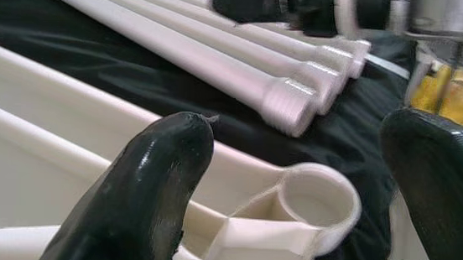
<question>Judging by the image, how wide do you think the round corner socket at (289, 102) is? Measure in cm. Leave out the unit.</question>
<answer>5.3</answer>
